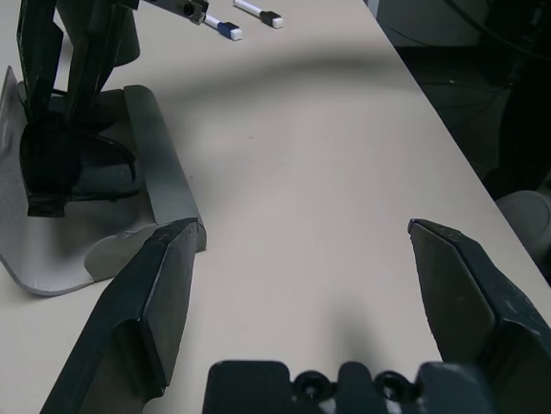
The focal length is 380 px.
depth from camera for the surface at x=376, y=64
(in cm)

35.8

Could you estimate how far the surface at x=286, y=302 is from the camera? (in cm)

17.2

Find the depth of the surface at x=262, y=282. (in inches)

7.1

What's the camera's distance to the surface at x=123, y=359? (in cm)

7.6

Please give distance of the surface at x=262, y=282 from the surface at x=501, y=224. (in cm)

13.4

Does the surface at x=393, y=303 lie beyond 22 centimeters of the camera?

no

